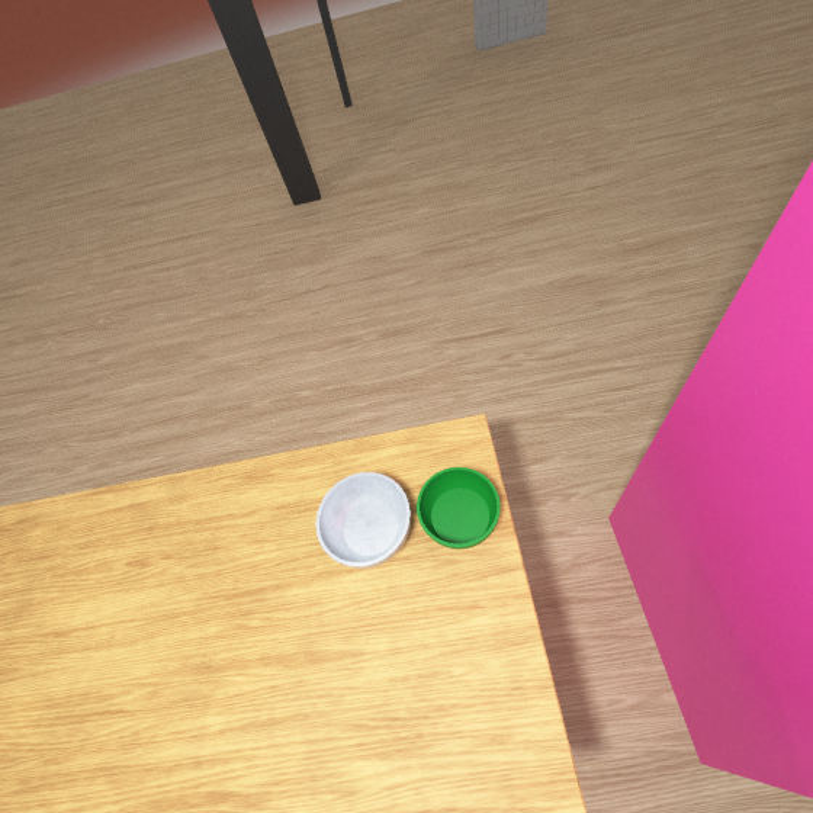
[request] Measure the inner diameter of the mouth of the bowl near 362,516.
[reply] 5 inches
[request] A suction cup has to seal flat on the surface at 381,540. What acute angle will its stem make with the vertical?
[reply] 1°
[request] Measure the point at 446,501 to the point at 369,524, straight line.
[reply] 4 inches
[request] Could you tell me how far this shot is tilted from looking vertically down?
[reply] 34°
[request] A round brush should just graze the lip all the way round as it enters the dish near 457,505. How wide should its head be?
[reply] 4 inches
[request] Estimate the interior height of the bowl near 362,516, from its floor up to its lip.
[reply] 2 inches
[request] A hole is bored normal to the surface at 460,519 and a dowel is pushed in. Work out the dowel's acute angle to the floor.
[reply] 90°
